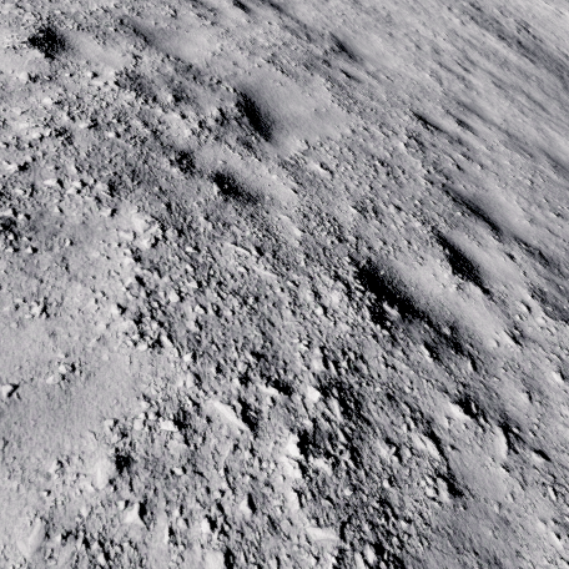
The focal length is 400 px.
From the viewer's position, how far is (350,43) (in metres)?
7.42

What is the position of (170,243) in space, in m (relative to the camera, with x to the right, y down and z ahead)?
(-0.68, -0.24, 2.32)

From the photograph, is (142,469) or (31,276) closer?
(142,469)

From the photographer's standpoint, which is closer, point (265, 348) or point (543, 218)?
point (265, 348)

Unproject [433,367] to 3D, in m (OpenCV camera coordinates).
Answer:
(0.89, 0.49, 2.43)

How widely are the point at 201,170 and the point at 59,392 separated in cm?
193

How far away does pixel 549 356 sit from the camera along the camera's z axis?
9.68ft

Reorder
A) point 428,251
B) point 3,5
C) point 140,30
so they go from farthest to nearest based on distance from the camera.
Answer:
point 140,30 > point 3,5 > point 428,251

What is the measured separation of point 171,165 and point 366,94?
12.8 feet

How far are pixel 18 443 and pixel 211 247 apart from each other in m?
1.39

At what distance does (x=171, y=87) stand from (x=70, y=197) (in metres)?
1.96

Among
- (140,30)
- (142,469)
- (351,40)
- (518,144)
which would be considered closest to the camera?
(142,469)

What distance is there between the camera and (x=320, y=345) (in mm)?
2221

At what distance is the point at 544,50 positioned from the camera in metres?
15.6

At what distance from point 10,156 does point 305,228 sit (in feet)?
6.34

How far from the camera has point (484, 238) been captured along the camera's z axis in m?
3.88

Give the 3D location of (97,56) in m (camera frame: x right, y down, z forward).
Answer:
(-1.74, -2.12, 3.59)

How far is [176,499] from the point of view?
1463 mm

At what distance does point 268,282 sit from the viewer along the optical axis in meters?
2.41

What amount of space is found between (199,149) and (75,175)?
104 cm

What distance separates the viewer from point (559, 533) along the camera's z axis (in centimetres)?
197

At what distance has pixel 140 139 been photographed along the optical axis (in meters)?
2.96
